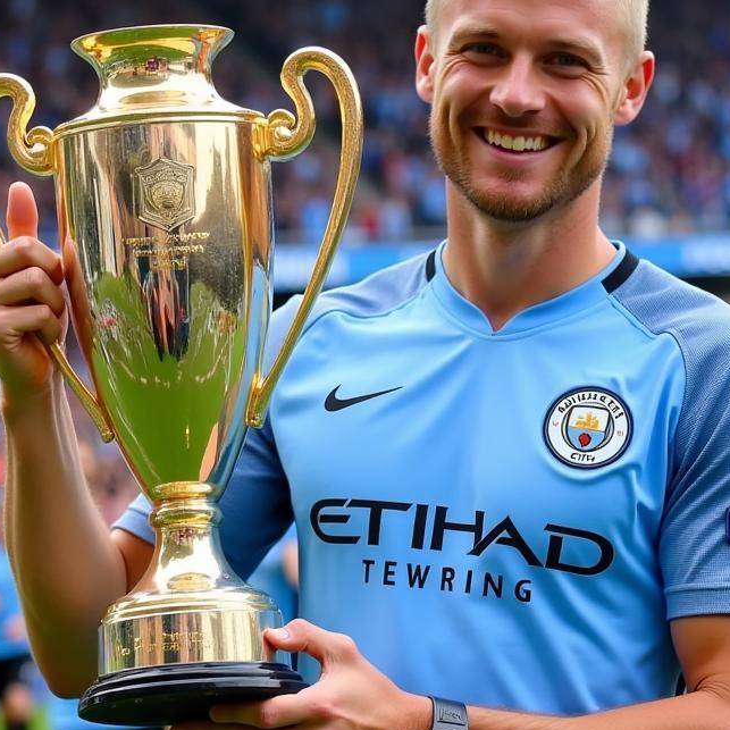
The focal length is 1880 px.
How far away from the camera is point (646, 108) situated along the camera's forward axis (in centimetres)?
2769

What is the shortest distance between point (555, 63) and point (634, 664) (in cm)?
67

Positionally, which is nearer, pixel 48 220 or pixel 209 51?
pixel 209 51

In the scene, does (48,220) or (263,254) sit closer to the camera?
(263,254)

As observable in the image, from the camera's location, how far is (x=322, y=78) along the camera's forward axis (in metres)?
25.4

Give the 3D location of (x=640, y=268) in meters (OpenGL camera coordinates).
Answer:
(0.33, 0.12, -2.25)

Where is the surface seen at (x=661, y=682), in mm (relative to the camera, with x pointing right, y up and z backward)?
(333, -357, -2104)

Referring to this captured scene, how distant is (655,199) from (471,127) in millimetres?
24243

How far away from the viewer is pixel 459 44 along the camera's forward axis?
2.08 m

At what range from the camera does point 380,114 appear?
26104mm

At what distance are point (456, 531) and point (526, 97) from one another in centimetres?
48

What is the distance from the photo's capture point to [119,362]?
211 centimetres

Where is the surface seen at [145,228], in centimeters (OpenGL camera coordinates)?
(-24, 15, -207)

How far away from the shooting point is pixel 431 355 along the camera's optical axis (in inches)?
87.1

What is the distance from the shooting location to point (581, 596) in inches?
80.3

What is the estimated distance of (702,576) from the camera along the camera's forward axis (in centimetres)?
201

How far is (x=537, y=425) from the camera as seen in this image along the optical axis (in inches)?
82.3

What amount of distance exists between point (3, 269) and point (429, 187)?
23153mm

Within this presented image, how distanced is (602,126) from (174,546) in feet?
2.17

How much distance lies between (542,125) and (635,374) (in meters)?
0.30
